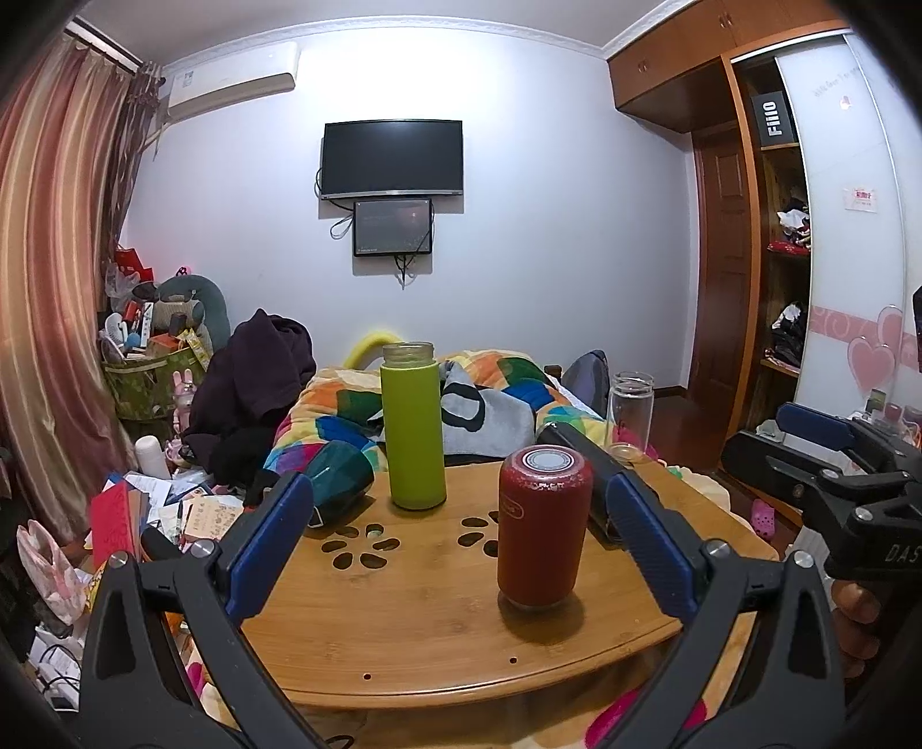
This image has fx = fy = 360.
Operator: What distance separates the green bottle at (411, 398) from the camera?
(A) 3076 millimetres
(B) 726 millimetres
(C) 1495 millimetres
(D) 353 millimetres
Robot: D
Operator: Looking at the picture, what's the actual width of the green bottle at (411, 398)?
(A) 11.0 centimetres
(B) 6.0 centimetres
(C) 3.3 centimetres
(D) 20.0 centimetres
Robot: B
